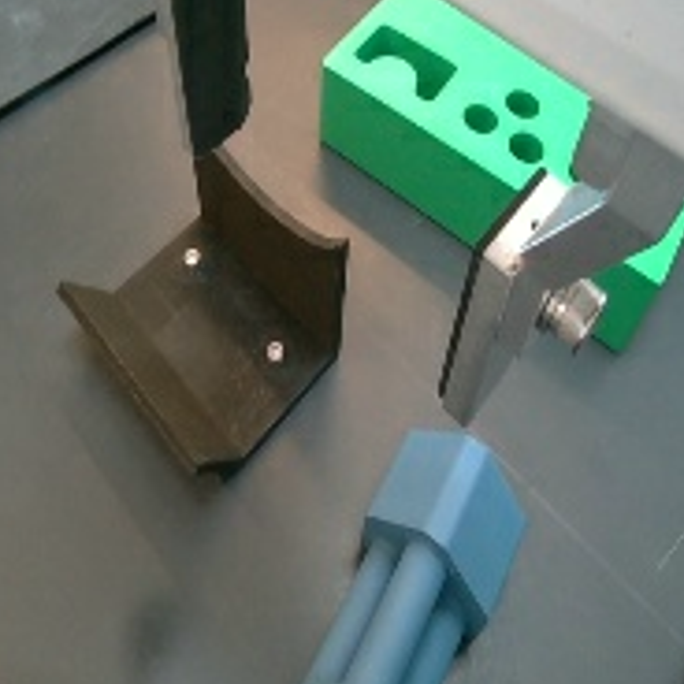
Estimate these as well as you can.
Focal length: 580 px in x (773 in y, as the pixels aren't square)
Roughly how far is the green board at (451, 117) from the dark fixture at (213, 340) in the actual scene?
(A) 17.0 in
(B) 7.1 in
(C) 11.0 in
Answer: B
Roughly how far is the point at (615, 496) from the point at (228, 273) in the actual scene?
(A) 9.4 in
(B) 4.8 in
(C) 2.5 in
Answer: A
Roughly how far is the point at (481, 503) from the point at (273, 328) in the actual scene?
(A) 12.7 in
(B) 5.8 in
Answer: B
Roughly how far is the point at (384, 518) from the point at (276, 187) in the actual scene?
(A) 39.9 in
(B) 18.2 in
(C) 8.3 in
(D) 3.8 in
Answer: C
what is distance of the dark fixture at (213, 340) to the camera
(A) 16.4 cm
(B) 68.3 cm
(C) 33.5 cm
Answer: C
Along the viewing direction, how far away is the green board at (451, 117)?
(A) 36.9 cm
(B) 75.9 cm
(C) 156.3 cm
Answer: A
